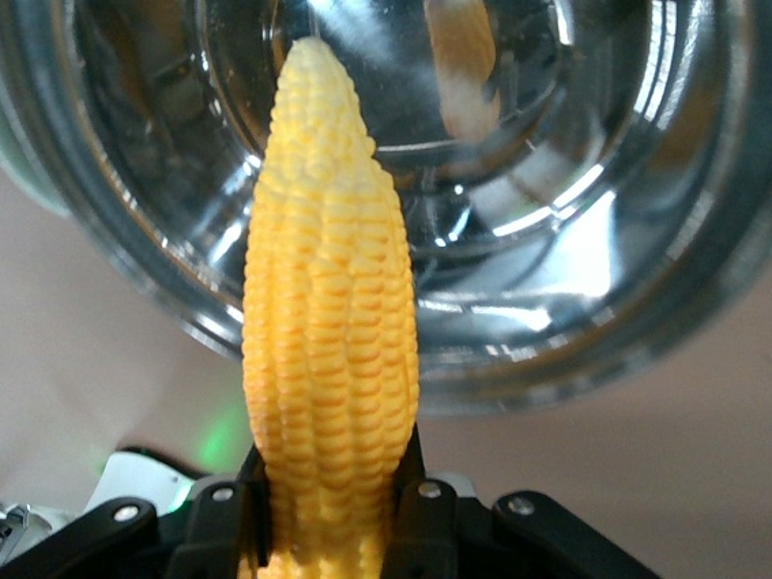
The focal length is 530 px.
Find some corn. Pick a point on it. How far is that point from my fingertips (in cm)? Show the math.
Where the fingertips would meet: pixel (340, 446), depth ≈ 16.4 cm
Corn: pixel (331, 334), depth ≈ 12.1 cm
Ahead = object depth - fingertip depth = 12.1 - 16.4 = -4.3 cm
Right of the fingertips ≈ 0.1 cm
Down from the fingertips ≈ -4.1 cm
Distance = sqrt(ahead^2 + right^2 + down^2) = sqrt((-4.3)^2 + 0.1^2 + (-4.1)^2) = 5.9 cm
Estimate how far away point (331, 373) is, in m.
0.121
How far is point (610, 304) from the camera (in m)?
0.221
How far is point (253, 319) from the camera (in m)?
0.125
